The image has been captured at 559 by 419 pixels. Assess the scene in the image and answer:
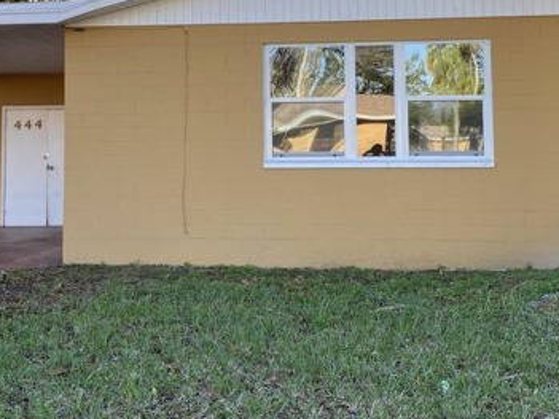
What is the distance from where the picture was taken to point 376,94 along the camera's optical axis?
9.00 metres

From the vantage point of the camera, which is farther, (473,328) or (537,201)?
(537,201)

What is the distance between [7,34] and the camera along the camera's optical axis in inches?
368

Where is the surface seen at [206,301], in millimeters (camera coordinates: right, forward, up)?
(-613, 6978, -747)

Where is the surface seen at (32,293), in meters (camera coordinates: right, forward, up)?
(-2.25, 7.57, -0.75)

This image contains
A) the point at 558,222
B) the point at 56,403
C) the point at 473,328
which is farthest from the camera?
the point at 558,222

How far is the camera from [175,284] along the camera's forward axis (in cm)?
783

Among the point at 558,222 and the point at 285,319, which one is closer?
the point at 285,319

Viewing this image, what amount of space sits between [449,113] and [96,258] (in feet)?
14.0

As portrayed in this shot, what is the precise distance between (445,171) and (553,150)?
45.2 inches

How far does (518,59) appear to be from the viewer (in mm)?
8762

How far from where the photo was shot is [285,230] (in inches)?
361

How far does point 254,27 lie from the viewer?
29.5 feet

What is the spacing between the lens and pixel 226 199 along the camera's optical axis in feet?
30.2

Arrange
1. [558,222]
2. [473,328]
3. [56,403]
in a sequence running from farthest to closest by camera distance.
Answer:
[558,222], [473,328], [56,403]

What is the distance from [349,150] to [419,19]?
63.6 inches

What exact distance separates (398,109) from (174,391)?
514cm

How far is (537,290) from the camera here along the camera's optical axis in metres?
6.91

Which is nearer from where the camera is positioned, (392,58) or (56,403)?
(56,403)

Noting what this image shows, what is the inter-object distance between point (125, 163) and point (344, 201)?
252cm

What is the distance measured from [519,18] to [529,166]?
5.20 ft

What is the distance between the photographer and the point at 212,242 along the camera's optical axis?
9265 mm

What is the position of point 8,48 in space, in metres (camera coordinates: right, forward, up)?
(-3.59, 10.58, 2.13)
